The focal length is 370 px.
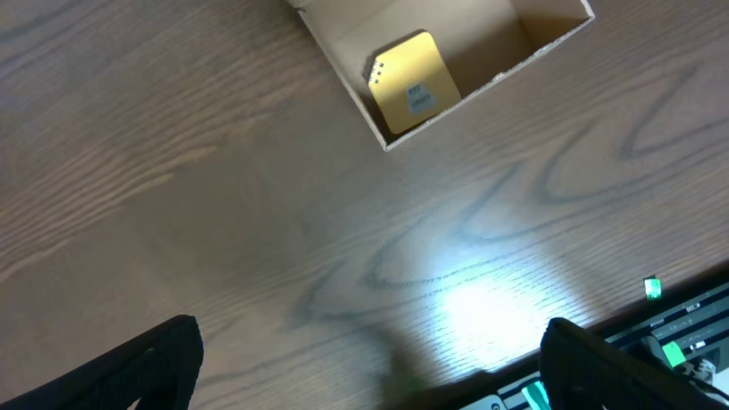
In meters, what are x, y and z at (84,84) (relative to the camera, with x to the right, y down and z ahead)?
(-0.326, -0.140, 0.422)

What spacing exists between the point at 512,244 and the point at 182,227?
37.7cm

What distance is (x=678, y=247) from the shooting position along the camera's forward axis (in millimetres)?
390

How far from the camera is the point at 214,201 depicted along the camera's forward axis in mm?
426

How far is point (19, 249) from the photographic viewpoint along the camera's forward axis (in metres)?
0.46

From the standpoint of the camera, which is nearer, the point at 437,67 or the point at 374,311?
the point at 437,67

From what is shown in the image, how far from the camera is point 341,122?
0.40 metres

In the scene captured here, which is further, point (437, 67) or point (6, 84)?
point (6, 84)

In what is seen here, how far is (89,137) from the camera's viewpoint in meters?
0.43

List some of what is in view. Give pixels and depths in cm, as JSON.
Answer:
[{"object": "tan cardboard box", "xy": [501, 46], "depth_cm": 38.1}]

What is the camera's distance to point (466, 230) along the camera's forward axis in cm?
40.7

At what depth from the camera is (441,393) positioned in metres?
0.43

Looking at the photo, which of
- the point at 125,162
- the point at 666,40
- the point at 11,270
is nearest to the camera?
the point at 666,40

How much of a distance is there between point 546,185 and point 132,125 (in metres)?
0.47

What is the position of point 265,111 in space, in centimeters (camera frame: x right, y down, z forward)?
(-11.2, -10.5, 40.9)

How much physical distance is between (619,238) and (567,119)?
0.460 feet

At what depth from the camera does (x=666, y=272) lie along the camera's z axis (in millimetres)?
394

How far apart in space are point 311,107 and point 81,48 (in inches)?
10.83
